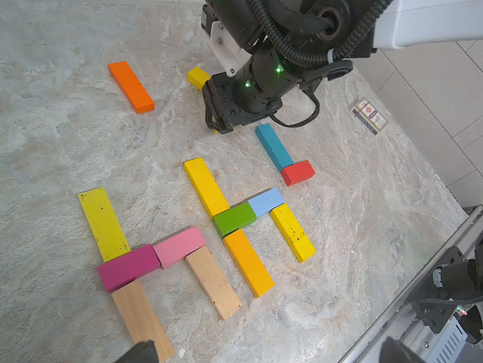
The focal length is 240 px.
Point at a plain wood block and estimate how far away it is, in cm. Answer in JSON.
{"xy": [202, 263], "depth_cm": 31.1}
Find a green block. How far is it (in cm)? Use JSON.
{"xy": [238, 217], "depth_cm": 35.4}
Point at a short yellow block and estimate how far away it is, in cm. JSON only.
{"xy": [295, 236], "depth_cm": 37.6}
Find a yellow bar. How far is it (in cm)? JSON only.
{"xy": [113, 247], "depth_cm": 28.2}
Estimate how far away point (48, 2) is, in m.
0.393
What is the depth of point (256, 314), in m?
0.317
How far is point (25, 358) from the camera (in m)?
0.225
